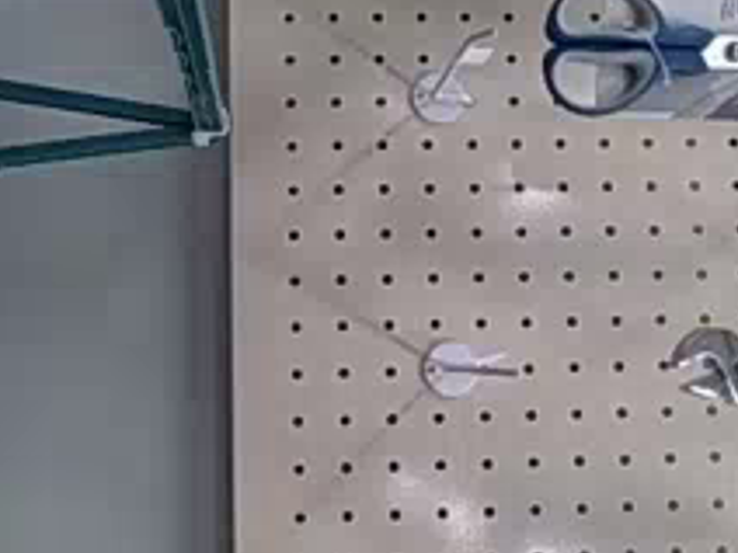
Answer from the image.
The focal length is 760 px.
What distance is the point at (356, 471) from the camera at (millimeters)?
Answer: approximately 457 mm
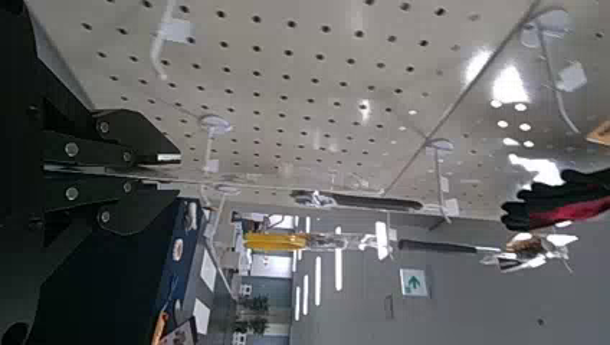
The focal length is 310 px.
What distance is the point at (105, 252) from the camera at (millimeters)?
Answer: approximately 1464 mm
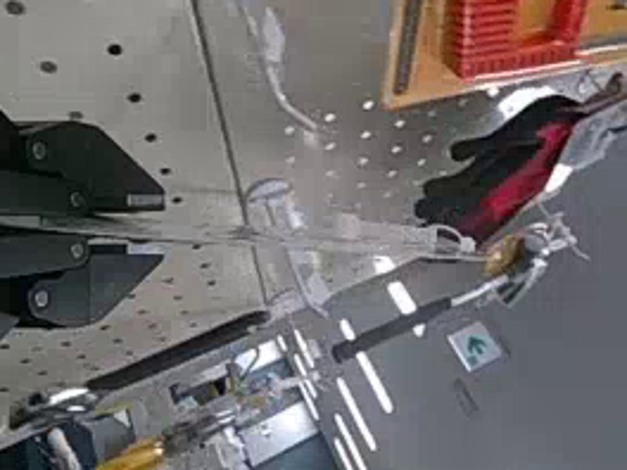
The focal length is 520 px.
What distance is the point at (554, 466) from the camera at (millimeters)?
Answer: approximately 2394 mm
